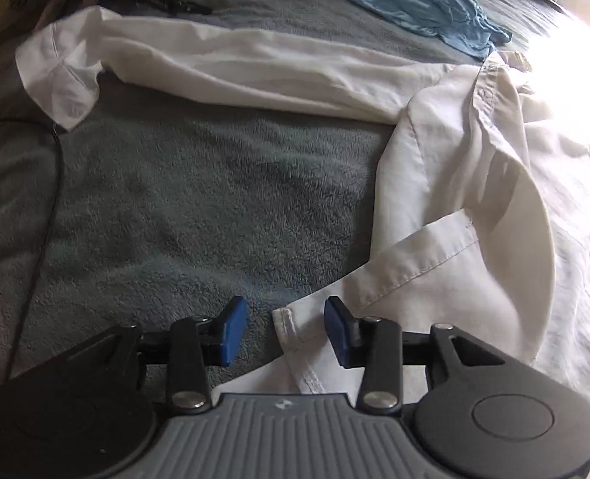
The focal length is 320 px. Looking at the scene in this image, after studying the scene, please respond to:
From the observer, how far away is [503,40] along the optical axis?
0.342m

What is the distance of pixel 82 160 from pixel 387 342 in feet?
0.835

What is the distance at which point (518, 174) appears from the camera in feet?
0.615

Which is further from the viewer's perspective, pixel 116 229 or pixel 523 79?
pixel 523 79

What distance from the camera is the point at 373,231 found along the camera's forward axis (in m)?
0.198

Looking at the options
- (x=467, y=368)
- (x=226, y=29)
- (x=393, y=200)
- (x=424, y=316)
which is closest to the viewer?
(x=467, y=368)

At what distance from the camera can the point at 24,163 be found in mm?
214

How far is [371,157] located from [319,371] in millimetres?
155

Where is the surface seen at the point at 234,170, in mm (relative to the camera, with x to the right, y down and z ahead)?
(-41, -47, 215)

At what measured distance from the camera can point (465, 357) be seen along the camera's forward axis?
0.076 m

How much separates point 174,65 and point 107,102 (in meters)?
0.075

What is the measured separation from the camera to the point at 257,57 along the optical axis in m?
0.260

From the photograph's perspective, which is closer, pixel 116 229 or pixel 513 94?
pixel 116 229

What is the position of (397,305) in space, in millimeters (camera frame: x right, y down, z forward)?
(55, 35, 164)

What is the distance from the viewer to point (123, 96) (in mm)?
250

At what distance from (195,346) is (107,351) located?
0.025 m

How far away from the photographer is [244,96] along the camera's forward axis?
0.806 ft
